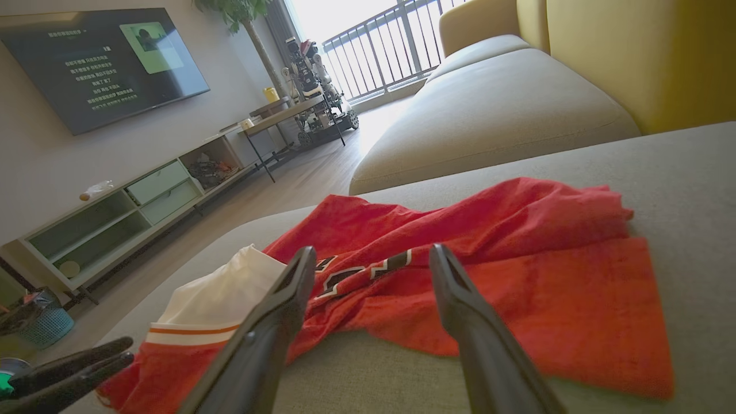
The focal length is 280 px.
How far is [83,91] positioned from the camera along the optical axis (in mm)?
1801

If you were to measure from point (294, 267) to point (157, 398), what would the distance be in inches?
8.41

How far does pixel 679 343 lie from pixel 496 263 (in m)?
0.090

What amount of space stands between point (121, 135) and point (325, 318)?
2.654 meters

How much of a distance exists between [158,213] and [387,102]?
2.829 metres

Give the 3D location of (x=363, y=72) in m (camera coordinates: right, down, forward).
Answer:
(-0.070, -2.064, 3.690)

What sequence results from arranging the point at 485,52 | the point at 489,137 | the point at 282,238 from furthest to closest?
the point at 485,52
the point at 489,137
the point at 282,238

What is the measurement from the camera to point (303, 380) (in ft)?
0.622

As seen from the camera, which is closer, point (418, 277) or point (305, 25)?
point (418, 277)

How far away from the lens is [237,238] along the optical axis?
494 mm

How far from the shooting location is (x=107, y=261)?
1.675m

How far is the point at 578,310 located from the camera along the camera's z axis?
0.139 metres

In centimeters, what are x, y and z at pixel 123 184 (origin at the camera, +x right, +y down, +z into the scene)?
(-154.5, -28.5, 175.1)

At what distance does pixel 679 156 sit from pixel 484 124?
35.1 centimetres

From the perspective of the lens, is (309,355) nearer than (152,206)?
Yes

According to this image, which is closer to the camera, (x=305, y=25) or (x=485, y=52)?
(x=485, y=52)

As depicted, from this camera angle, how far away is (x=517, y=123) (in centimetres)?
50.9

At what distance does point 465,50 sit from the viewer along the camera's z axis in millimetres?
1931

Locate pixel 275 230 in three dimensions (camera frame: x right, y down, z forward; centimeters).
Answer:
(-14.7, 0.1, 44.7)

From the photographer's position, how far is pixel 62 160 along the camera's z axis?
1.718 m

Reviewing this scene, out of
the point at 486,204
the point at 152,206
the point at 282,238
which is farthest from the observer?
the point at 152,206

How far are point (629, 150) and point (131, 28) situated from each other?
312.8cm

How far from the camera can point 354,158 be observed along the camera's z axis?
205.1cm
